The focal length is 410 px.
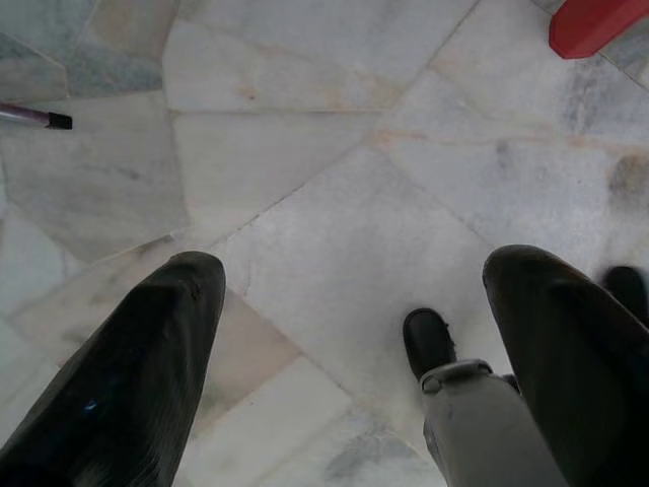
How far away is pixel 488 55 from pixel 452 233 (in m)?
0.277

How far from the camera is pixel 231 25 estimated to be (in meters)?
0.662

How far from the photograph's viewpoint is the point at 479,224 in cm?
63.1

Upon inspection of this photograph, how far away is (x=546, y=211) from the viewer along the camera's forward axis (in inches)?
24.56

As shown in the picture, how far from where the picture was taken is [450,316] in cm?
63.4

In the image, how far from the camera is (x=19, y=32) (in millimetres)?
696

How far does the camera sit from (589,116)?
617 millimetres

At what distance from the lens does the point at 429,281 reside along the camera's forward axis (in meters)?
0.637

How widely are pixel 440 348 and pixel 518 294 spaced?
542 mm

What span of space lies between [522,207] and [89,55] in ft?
2.425

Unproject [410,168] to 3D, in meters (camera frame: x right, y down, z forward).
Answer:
(0.126, -0.116, 0.639)

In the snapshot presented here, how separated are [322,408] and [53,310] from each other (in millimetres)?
483

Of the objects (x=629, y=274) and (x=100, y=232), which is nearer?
(x=629, y=274)

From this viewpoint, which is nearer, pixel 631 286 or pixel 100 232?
pixel 631 286

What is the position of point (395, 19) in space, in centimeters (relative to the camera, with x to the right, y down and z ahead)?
(10.4, -34.8, 63.8)

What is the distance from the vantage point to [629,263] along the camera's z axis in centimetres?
61.6

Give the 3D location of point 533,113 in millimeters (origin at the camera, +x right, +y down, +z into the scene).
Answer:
(310, -199, 623)

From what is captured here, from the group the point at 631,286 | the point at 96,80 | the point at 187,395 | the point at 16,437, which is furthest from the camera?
the point at 96,80

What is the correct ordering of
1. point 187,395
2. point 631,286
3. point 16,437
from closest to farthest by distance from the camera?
1. point 16,437
2. point 187,395
3. point 631,286

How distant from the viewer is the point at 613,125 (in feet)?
2.016

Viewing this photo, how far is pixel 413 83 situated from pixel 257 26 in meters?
0.265

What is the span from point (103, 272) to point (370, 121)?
19.73 inches

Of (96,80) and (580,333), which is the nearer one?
(580,333)
